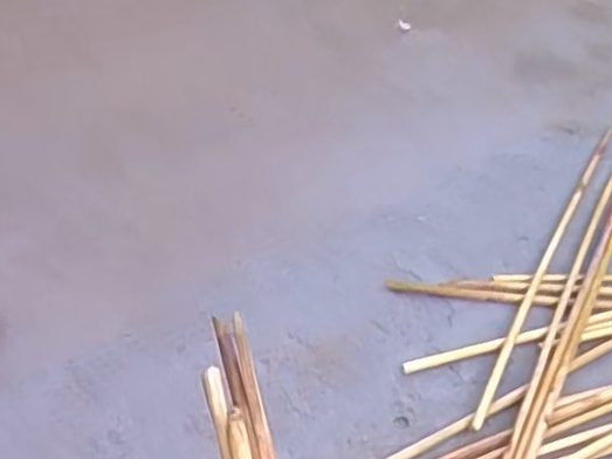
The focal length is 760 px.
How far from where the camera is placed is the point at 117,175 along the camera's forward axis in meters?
0.98

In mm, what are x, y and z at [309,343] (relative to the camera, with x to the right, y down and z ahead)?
(4, 117, 780)

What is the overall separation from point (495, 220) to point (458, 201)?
0.05 m

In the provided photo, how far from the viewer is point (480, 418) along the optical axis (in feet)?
2.32

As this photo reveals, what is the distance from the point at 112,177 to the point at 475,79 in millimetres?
516

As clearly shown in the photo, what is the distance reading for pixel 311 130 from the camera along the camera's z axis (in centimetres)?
100.1

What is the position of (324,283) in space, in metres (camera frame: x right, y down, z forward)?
(0.021, 0.059, 0.827)

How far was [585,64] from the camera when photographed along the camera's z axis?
107.8 centimetres

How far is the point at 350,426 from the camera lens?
0.72 m

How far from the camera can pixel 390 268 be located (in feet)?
2.74

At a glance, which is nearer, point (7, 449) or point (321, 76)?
point (7, 449)

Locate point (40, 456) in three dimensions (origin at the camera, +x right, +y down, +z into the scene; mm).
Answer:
(-236, 201, 685)

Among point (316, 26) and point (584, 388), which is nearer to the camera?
point (584, 388)

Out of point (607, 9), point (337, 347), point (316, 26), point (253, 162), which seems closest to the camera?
point (337, 347)

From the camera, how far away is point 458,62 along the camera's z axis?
1.08m

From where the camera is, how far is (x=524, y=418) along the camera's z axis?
70.0cm

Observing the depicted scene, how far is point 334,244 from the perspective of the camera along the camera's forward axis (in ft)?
2.82

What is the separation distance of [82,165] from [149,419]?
0.43 metres

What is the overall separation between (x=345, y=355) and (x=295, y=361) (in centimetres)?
5.1

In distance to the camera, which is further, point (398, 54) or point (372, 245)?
point (398, 54)

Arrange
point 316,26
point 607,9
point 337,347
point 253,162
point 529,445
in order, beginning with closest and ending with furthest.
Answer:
1. point 529,445
2. point 337,347
3. point 253,162
4. point 607,9
5. point 316,26

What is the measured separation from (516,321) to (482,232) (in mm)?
126

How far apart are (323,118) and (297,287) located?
291mm
